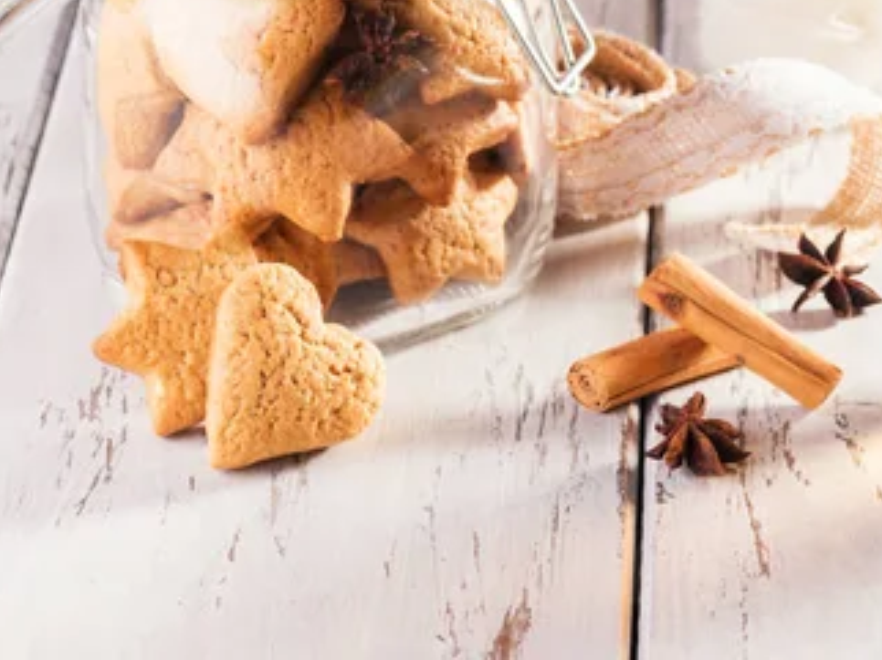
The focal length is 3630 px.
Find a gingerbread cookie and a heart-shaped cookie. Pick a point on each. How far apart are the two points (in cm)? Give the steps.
Gingerbread cookie: pixel (286, 165), depth ≈ 84.4 cm
Heart-shaped cookie: pixel (283, 373), depth ≈ 83.0 cm
Gap across the image ≈ 4.7 cm
Depth gap = 84.4 - 83.0 = 1.4 cm
Distance = √(gap across the image² + depth gap²) = √(4.7² + 1.4²) = 4.9 cm
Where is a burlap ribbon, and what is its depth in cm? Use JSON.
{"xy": [729, 135], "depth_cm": 93.8}
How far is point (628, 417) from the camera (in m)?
0.862
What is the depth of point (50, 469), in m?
0.844
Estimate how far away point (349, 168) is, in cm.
84.8
